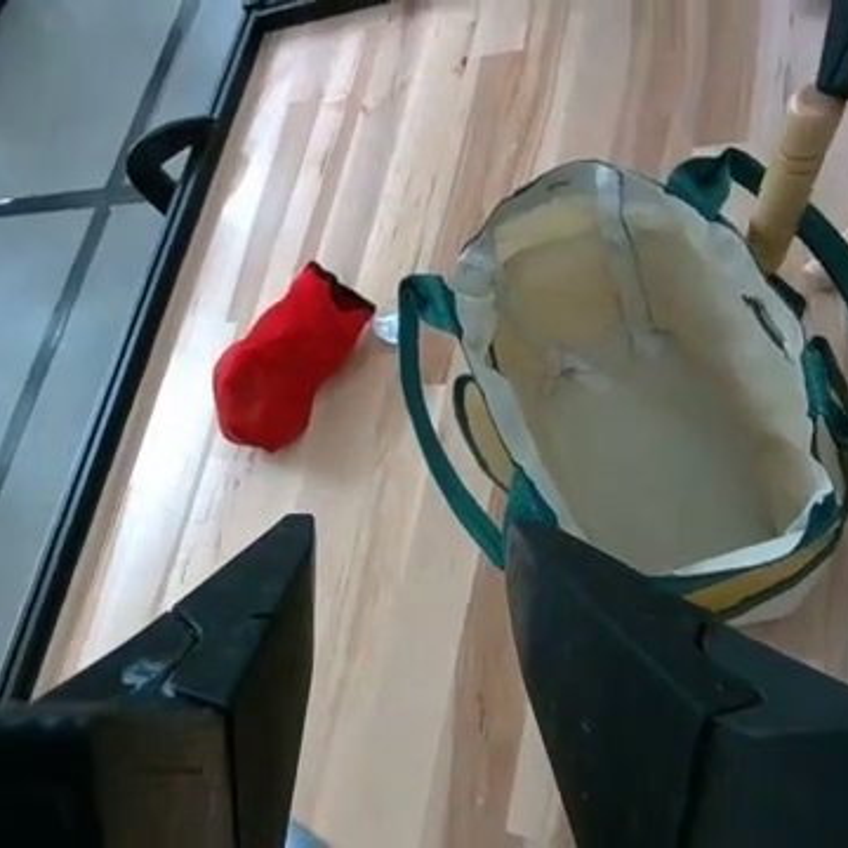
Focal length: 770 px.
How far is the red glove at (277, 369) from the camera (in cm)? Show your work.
Actual size ~ 12.9 cm
Edges: (230, 440), (336, 282)
Size in the image = sqrt((336 - 230)**2 + (440 - 282)**2) = 190 px
Distance = focal length * actual size / size in the image = 770 * 12.9 / 190 = 52.3 cm
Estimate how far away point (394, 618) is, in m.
0.461
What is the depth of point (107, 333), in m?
2.024
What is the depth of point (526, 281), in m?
0.379
